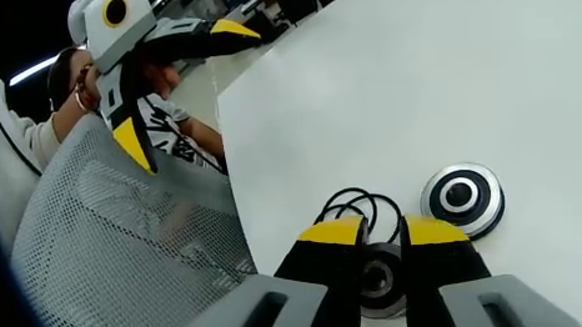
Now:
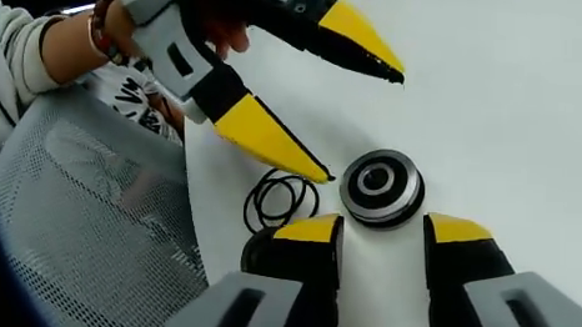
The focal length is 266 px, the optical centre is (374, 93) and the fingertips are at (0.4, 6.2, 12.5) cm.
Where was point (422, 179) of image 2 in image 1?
[502, 192]
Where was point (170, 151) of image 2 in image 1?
[209, 177]
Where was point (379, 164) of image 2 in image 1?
[460, 178]
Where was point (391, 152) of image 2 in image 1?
[469, 166]
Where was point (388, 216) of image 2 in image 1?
[474, 232]
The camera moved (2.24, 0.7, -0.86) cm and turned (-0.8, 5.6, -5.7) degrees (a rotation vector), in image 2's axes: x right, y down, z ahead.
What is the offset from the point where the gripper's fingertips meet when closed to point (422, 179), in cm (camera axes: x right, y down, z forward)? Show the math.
Match in image 1: (502, 192)
Lens distortion: too large to triangulate
Depth by eye ≈ 13.5 cm
Right of the camera ≈ 2.6 cm
Down from the camera ≈ 4.6 cm
Offset = (right, down, depth) - fingertips = (2.6, 4.6, 13.5) - (0.4, 6.2, 12.5) = (2.2, -1.6, 1.0) cm
Between the fingers? maybe
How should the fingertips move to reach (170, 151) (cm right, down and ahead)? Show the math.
Match in image 1: (209, 177)
Lens distortion: too large to triangulate
Depth by eye ≈ 23.5 cm
Right of the camera ≈ -23.7 cm
Down from the camera ≈ 6.8 cm
Offset = (right, down, depth) - fingertips = (-23.7, 6.8, 23.5) - (0.4, 6.2, 12.5) = (-24.1, 0.6, 11.0) cm
Between the fingers? no
